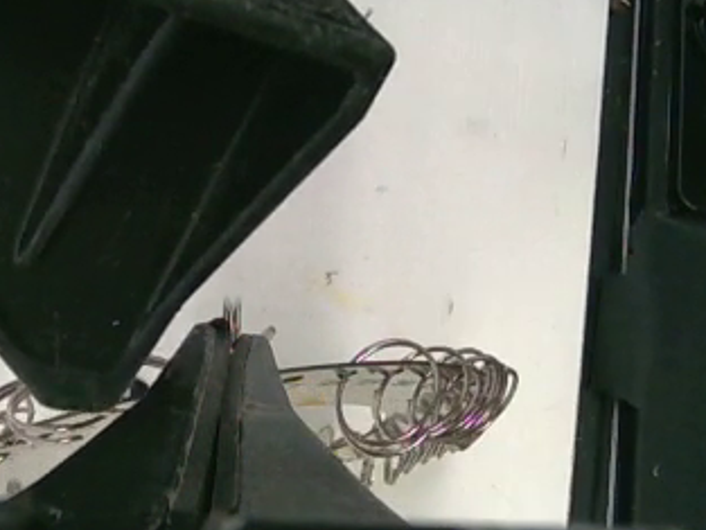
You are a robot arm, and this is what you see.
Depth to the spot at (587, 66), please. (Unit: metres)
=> 0.426 m.
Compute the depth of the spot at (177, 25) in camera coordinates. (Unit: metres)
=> 0.095 m.
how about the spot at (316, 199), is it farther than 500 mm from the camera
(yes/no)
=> No.
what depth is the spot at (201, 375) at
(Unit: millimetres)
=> 118 mm.
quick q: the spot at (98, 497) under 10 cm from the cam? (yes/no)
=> Yes.
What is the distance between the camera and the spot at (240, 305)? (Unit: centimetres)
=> 34.3 cm.
